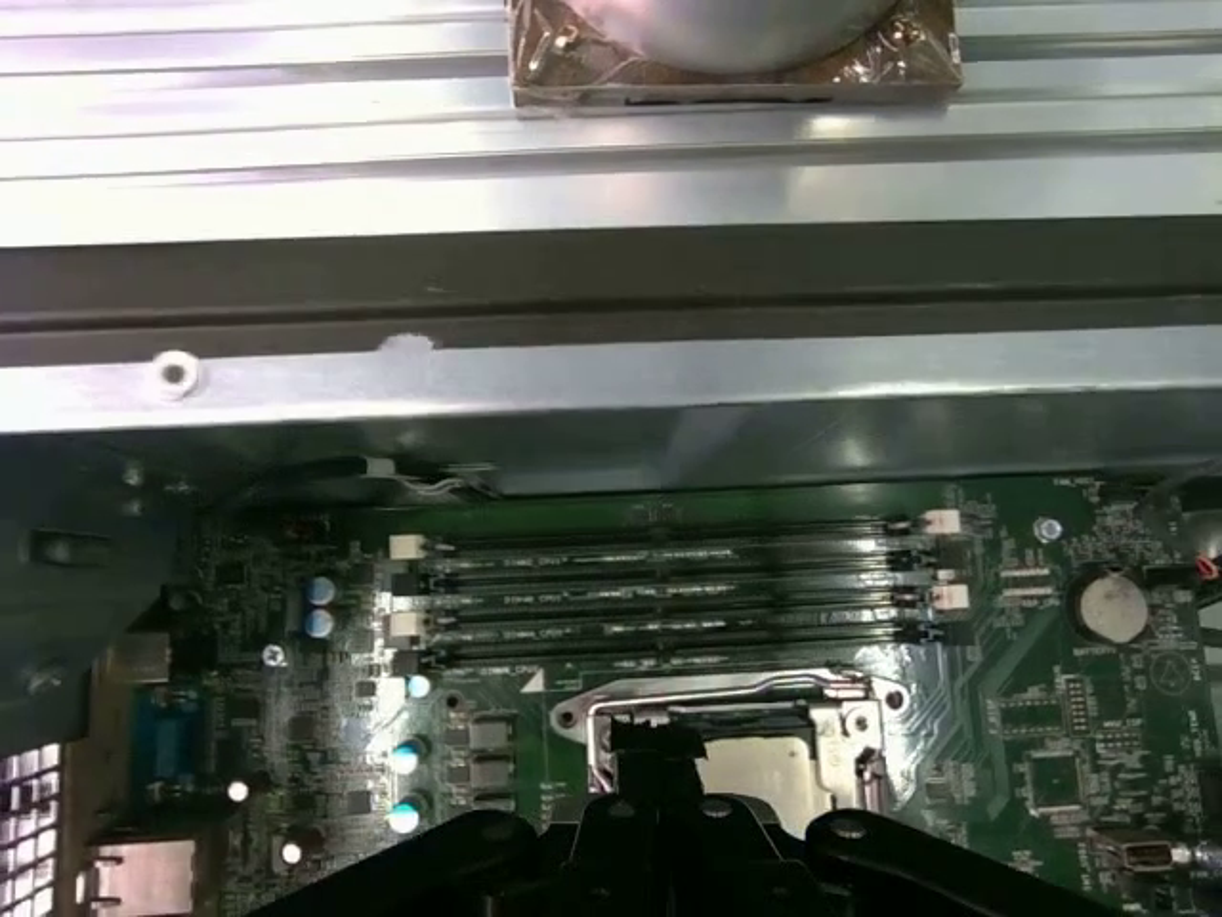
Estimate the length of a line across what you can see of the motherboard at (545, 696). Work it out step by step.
True span ≈ 31.1 cm
Edges: (136, 698), (1209, 694)
Span in the image = √((1209 − 136)² + (698 − 694)²) = 1073 px
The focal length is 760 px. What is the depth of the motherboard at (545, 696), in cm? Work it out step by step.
Distance = focal length × true span / span in the image = 760 × 31.1 / 1073 = 22.0 cm
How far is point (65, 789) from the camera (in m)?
0.18
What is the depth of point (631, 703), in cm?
21.6
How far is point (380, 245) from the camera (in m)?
0.08
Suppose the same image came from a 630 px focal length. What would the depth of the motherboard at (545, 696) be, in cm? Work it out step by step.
Distance = focal length × true span / span in the image = 630 × 31.1 / 1073 = 18.3 cm
